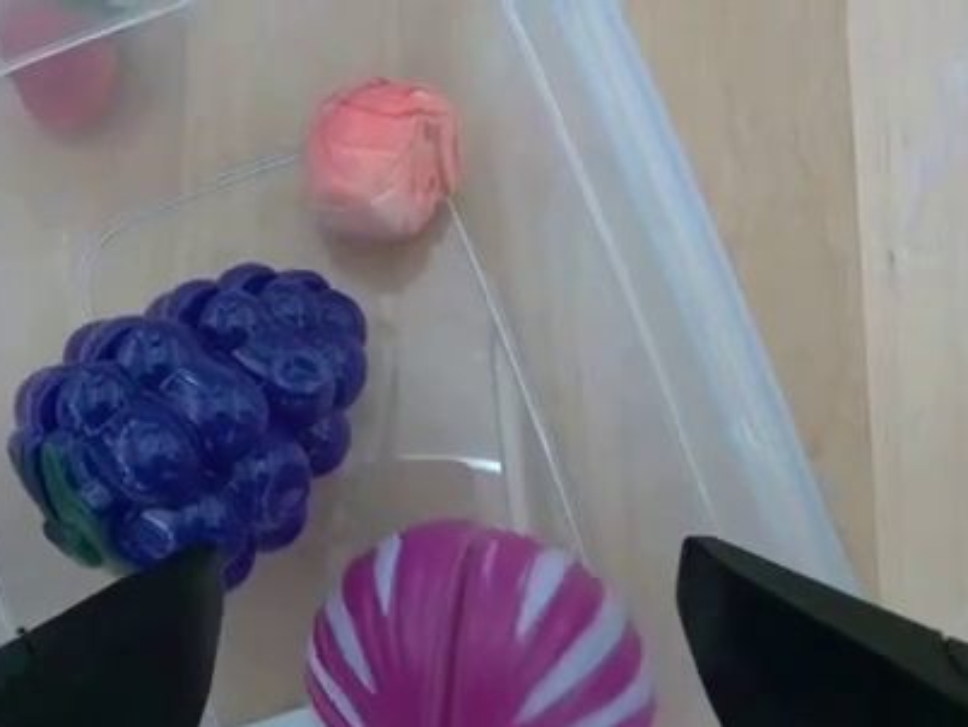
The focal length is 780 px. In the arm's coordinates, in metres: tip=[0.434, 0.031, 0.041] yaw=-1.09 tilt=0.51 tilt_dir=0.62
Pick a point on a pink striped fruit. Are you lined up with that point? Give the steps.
Pink striped fruit: at (480, 699)
Where the gripper would land: (449, 568)
Gap right in the image ≈ 0.004 m
Gap up in the image ≈ -0.018 m
Image right, in the arm's axes = (cos(yaw), sin(yaw)) = (cos(-1.09), sin(-1.09)) = (0.462, -0.887)
Image up, in the arm's axes = (-sin(yaw), cos(yaw)) = (0.887, 0.462)
Move = gap right × image right + gap up × image up = 0.004 × (0.462, -0.887) + (-0.018) × (0.887, 0.462) = (-0.014, -0.012) m
New position = tip + move = (0.434, 0.031) + (-0.014, -0.012) = (0.420, 0.019) m
Distance to move = √((-0.014)² + (-0.012)²) = 0.018 m
Lined up (within 0.02 m)? 0.018 < 0.02, so yes
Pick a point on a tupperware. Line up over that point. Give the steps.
Tupperware: at (571, 417)
Where the gripper would land: (449, 568)
Gap right in the image ≈ 0.025 m
Gap up in the image ≈ 0.029 m
Image right, in the arm's axes = (cos(yaw), sin(yaw)) = (cos(-1.09), sin(-1.09)) = (0.462, -0.887)
Image up, in the arm's axes = (-sin(yaw), cos(yaw)) = (0.887, 0.462)
Move = gap right × image right + gap up × image up = 0.025 × (0.462, -0.887) + 0.029 × (0.887, 0.462) = (0.037, -0.009) m
New position = tip + move = (0.434, 0.031) + (0.037, -0.009) = (0.471, 0.022) m
Distance to move = √(0.037² + (-0.009)²) = 0.038 m
Lined up before moving (within 0.02 m)? 0.038 ≥ 0.02, so no
